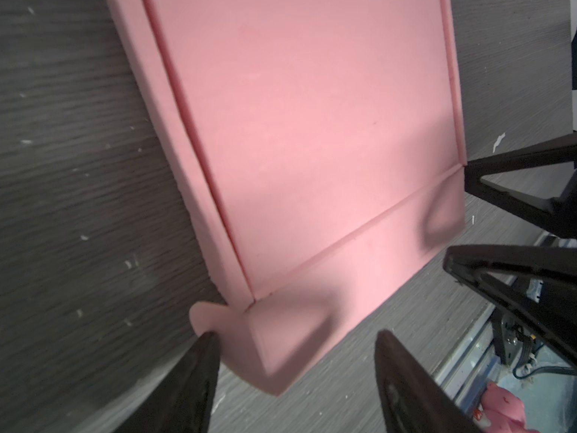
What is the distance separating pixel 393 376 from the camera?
8.0 centimetres

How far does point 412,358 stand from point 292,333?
4.0 cm

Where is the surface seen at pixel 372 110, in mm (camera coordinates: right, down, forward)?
(36, -42, 104)

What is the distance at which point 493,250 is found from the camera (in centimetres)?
10.9

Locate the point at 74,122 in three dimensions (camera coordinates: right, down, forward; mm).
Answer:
(-75, -31, 88)

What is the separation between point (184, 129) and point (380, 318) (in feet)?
0.577

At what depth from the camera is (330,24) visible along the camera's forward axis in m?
0.090

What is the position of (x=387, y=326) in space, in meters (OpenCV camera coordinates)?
(0.074, 0.076, 0.189)

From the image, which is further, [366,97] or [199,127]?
[366,97]

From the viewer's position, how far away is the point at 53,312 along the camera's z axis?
0.092 meters

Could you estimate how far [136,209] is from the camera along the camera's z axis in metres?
0.100

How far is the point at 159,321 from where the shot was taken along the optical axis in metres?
0.109

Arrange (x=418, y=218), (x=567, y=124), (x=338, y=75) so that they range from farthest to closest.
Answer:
(x=567, y=124)
(x=418, y=218)
(x=338, y=75)

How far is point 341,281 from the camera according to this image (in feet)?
0.345

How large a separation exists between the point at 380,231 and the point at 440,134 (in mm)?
65

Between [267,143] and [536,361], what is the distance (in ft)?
1.635

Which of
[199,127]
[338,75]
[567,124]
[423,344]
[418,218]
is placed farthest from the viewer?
[567,124]

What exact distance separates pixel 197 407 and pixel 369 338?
0.132m

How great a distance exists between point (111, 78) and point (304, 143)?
75mm

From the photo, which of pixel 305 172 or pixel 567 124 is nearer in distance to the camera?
pixel 305 172

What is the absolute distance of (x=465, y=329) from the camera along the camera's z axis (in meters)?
0.252

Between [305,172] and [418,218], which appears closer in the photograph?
[305,172]

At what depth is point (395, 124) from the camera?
113 millimetres
